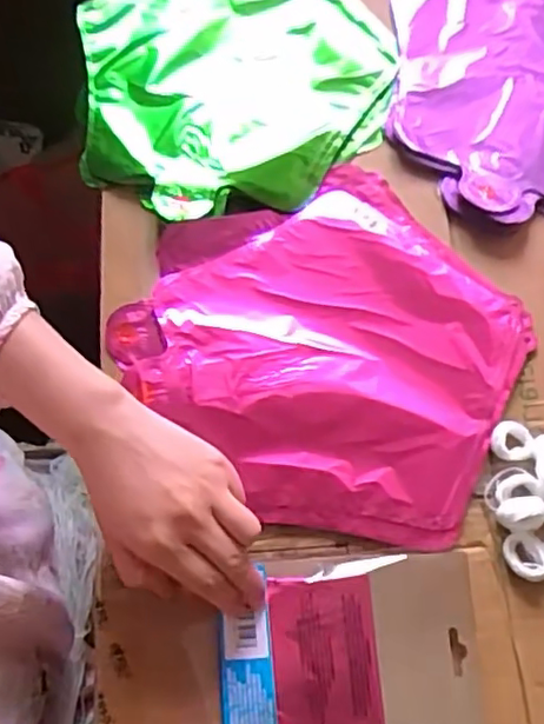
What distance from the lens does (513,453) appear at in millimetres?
467

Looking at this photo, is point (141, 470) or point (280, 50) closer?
point (141, 470)

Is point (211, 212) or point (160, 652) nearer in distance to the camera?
point (160, 652)

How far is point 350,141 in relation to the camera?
0.56 m

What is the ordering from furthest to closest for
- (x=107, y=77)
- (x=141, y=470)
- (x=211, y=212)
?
(x=107, y=77) → (x=211, y=212) → (x=141, y=470)

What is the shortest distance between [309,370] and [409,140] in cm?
20.9

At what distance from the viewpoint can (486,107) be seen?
57.7 cm

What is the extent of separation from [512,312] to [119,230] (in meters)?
0.28

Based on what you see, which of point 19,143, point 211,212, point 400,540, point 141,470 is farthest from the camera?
point 19,143

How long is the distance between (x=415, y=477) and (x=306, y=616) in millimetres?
110

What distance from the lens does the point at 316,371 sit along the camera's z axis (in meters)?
0.48

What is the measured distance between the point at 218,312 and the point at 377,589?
0.688ft

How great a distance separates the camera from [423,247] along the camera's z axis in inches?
20.75

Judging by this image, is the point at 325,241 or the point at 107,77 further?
the point at 107,77

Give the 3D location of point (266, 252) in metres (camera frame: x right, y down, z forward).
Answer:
(-0.004, -0.077, 0.517)

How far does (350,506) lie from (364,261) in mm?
176

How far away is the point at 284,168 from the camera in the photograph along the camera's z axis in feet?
1.77

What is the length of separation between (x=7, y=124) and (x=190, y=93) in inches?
36.58

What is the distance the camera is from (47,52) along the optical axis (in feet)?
3.77

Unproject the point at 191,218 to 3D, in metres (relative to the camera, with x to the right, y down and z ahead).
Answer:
(-0.057, -0.100, 0.512)

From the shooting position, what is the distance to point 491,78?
59.2cm

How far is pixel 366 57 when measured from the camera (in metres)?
0.59

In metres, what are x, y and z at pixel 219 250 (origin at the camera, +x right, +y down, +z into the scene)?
(-0.037, -0.078, 0.513)
